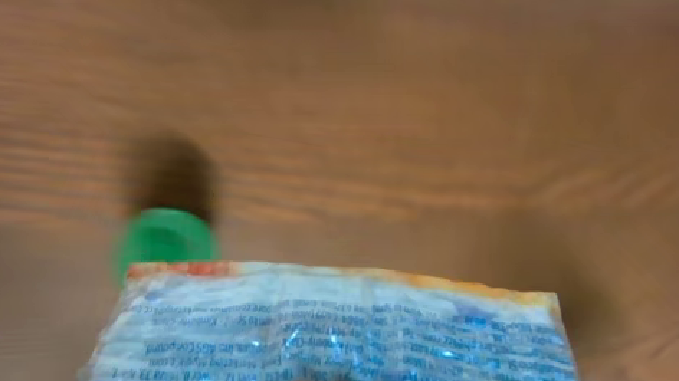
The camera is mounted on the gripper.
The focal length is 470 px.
- depth of the surface at (92,311): 0.363 metres
- the surface at (476,207) depth from viewpoint: 0.472 metres
- the surface at (642,68) depth value: 0.546 metres
- the surface at (82,363) / the surface at (476,207) distance: 0.379 metres
- the surface at (587,335) depth estimate: 0.507 metres
- spatial distance the surface at (245,196) to the surface at (587,335): 0.399 metres
